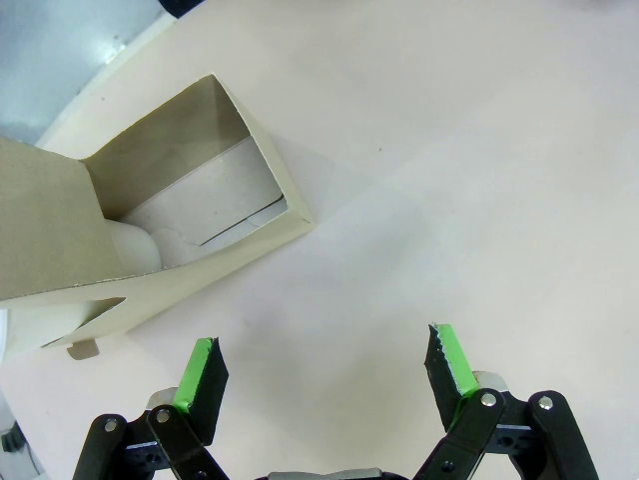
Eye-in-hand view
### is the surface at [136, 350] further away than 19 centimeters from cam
yes

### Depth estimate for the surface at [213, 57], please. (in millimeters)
266

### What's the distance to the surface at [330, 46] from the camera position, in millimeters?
253

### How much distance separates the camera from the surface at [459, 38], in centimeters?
23.9

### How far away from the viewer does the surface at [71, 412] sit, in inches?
10.3

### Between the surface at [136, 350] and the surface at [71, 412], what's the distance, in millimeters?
118

